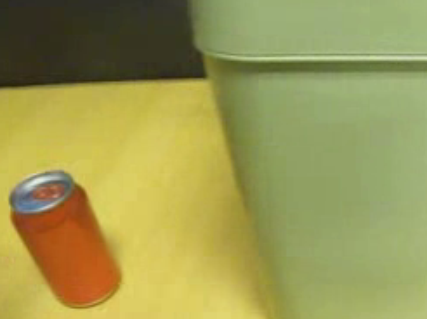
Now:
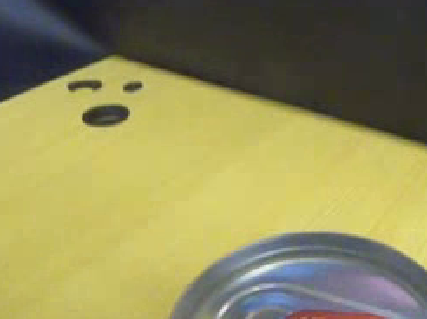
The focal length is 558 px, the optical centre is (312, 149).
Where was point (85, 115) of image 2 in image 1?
out of view
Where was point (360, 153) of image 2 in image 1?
[106, 100]
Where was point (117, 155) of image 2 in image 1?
out of view
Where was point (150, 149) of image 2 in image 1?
out of view
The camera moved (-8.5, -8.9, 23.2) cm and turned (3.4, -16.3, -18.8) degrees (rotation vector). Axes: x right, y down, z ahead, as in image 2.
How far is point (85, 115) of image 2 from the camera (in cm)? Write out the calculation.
In image 1: out of view, so can't triangulate
Estimated depth ≈ 60.5 cm
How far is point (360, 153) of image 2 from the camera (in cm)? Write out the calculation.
In image 1: (106, 100)
Lens distortion: too large to triangulate
Estimated depth ≈ 54.4 cm
